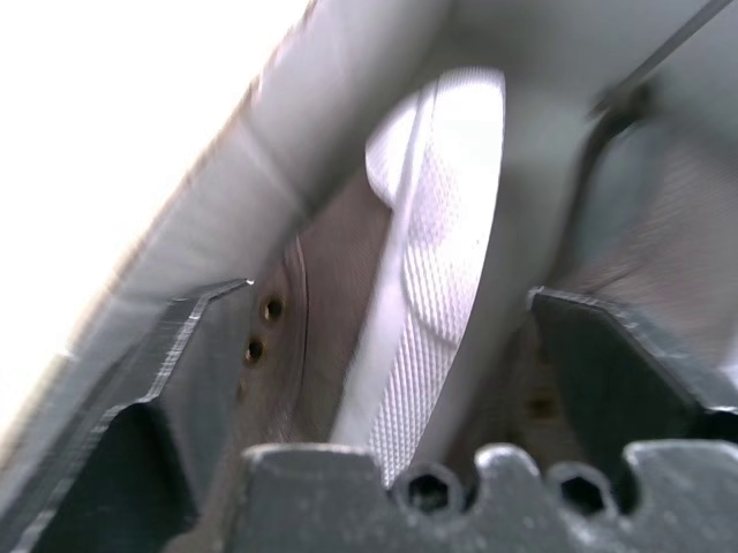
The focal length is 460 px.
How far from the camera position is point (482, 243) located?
0.100m

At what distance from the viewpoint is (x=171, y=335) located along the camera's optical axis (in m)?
0.071

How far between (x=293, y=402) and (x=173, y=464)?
0.055m

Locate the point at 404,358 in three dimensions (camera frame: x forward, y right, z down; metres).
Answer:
(0.102, 0.009, 0.018)

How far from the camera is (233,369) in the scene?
3.30 inches

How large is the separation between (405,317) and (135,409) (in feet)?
0.196

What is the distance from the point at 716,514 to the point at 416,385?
0.058 metres

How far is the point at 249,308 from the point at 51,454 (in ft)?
0.143

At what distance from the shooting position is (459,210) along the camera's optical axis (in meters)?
0.099

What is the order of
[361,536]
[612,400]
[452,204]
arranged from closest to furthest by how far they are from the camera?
[361,536] → [612,400] → [452,204]

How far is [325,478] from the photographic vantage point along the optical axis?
0.055 metres

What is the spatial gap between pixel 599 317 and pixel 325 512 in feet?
0.185

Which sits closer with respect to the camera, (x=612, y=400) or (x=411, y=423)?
(x=612, y=400)

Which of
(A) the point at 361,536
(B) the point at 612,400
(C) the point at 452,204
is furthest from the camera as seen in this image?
(C) the point at 452,204

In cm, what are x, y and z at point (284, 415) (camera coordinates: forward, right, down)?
(11.8, -2.1, 3.6)

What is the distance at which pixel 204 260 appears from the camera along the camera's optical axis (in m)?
0.088

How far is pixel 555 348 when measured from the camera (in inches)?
3.77

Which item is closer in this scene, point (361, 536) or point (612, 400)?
point (361, 536)

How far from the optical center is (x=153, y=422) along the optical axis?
6.2 centimetres

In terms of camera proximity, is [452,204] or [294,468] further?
[452,204]

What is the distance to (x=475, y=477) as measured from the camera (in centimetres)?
6.1

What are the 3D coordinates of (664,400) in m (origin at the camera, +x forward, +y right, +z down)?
(0.065, 0.043, 0.018)

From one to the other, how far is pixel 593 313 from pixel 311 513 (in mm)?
58
